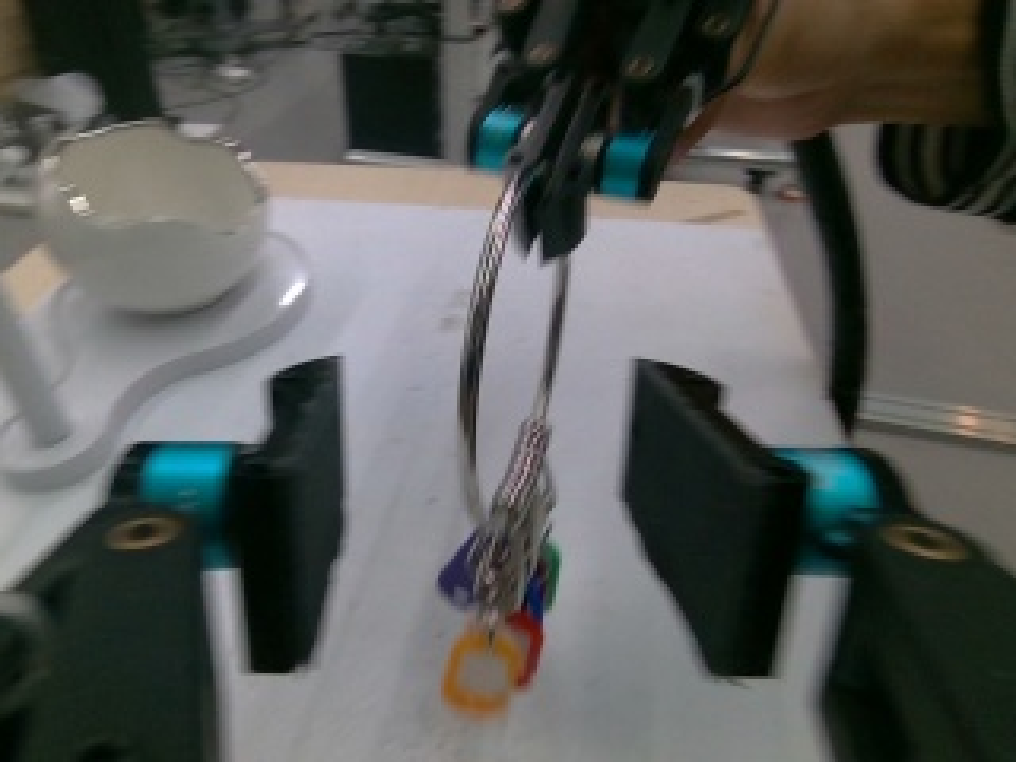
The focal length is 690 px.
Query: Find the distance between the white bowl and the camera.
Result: Roughly 36.6 centimeters.
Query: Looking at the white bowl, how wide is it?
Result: Roughly 12.0 centimeters.
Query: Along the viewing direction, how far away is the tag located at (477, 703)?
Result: Roughly 24.5 centimeters.
